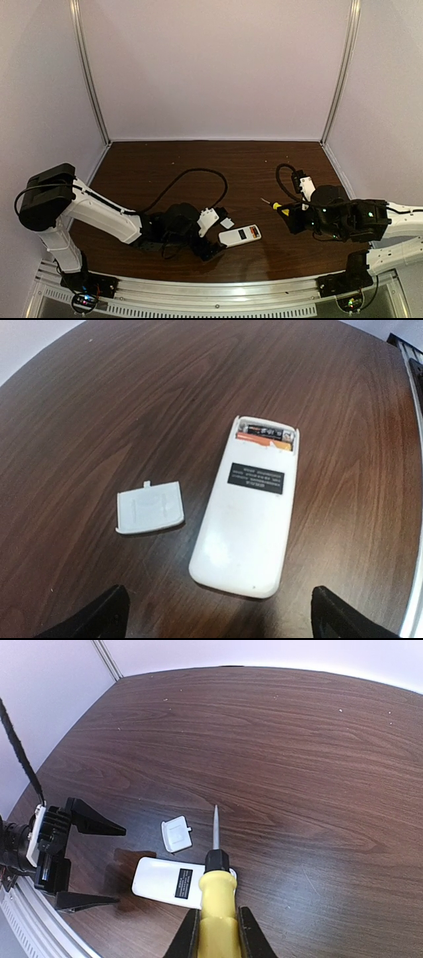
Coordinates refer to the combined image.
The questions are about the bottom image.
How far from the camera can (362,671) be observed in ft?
1.395

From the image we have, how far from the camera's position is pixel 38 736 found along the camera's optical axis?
0.578m

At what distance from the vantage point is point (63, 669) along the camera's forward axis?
586mm

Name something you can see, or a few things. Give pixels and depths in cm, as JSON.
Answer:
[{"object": "yellow-handled screwdriver", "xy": [216, 895], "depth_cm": 8.7}]

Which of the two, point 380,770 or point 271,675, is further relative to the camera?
point 271,675

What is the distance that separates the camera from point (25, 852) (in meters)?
0.188

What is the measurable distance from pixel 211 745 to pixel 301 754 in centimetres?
15.7

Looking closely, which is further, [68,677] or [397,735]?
[68,677]

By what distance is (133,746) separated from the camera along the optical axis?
455mm

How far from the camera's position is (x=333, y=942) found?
0.187 m

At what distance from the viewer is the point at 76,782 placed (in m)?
0.450

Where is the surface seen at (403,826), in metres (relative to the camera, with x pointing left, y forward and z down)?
(-0.255, 0.228, 0.040)

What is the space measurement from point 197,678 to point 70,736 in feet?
1.426

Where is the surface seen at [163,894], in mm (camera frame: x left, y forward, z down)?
(62, 252, 118)

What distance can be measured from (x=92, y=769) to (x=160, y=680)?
359mm

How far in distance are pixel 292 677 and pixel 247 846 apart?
0.417 meters

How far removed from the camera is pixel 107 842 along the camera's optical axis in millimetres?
335

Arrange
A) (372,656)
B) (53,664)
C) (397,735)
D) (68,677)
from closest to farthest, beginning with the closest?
(397,735), (372,656), (53,664), (68,677)
